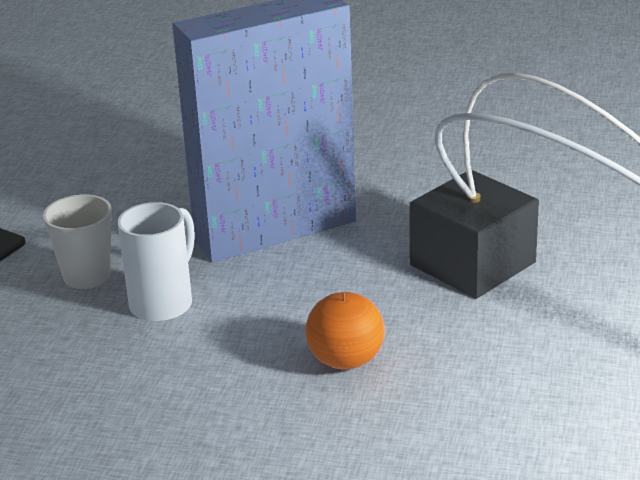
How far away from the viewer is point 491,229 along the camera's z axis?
154.1 centimetres

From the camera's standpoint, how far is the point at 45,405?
56.88 inches

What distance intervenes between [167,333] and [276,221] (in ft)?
0.691

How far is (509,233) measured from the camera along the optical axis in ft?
5.146

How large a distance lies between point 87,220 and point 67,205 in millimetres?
29

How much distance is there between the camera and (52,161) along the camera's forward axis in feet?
6.177

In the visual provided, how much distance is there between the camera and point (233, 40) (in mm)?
1531

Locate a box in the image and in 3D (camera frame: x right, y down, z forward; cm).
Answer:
(267,123), at (-5.9, -13.1, 160.0)

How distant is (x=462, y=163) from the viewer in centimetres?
183.4

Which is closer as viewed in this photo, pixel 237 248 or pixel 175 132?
pixel 237 248

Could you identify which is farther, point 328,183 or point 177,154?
point 177,154

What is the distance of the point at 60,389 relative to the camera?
1466 millimetres

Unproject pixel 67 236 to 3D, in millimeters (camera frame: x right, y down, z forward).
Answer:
(-278, -4, 1574)

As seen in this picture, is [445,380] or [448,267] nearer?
[445,380]

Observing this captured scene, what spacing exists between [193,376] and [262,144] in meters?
0.290

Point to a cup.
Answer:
[81, 239]

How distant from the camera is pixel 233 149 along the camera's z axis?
5.239 feet

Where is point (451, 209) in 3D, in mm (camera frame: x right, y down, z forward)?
(145, -34, 1571)

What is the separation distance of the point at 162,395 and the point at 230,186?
28.1 cm
